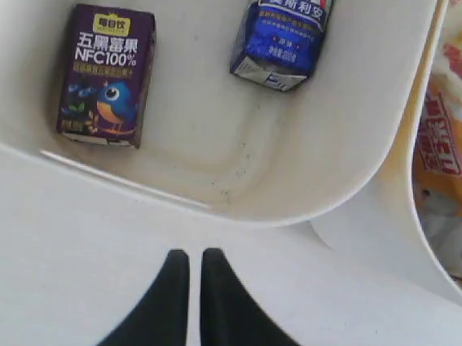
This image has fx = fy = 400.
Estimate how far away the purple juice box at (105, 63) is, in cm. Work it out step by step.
Actual size ≈ 8.2 cm
Opposite edges: (94, 142), (113, 7)
Size in the image = √((113 − 94)² + (142 − 7)²) = 136 px
Distance from the camera = focal length × actual size / size in the image = 400 × 8.2 / 136 = 24.1 cm
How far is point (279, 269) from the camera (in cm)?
27.5
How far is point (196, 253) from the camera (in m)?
0.27
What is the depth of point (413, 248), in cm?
15.1
